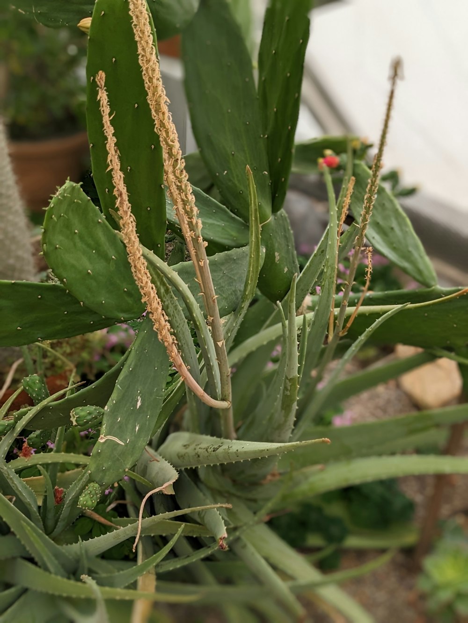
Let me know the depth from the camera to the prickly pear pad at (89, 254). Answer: 1049 mm
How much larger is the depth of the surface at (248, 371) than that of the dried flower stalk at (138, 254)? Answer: 423 mm
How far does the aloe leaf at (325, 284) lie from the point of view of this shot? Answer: 1133 mm
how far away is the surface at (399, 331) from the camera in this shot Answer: 1341 mm
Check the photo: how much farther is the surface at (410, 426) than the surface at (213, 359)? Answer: 418 mm
